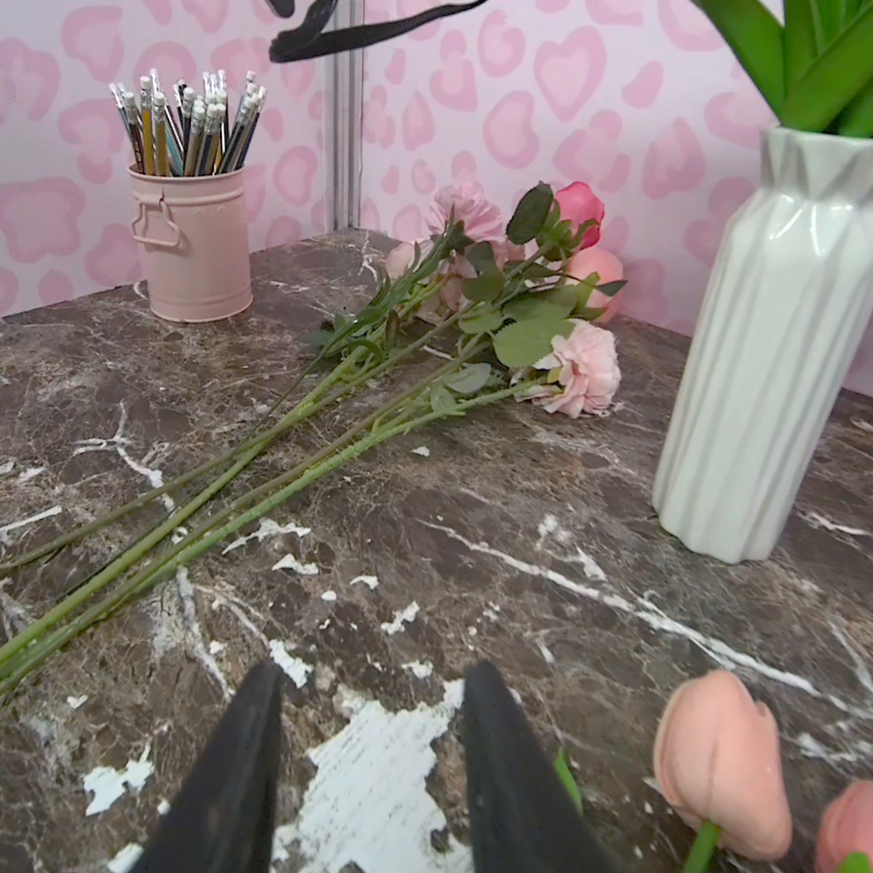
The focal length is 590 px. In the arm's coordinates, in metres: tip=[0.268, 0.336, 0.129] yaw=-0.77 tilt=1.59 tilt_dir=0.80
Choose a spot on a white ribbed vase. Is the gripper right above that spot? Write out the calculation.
White ribbed vase: at (785, 337)
Going straight down, the gripper lands: below the image
Offset right in the image: about 0.164 m
Offset up in the image: about 0.155 m
Image right, in the arm's axes = (cos(yaw), sin(yaw)) = (cos(-0.77), sin(-0.77)) = (0.718, -0.696)
Image up, in the arm's axes = (-sin(yaw), cos(yaw)) = (0.696, 0.718)
Move = offset right * image right + offset up * image up = 0.164 * (0.718, -0.696) + 0.155 * (0.696, 0.718) = (0.226, -0.003) m
New position = tip + move = (0.268, 0.336) + (0.226, -0.003) = (0.494, 0.333) m
Distance to move = sqrt(0.226^2 + (-0.003)^2) = 0.226 m
Lined up (within 0.02 m)? 0.226 >= 0.02, so no
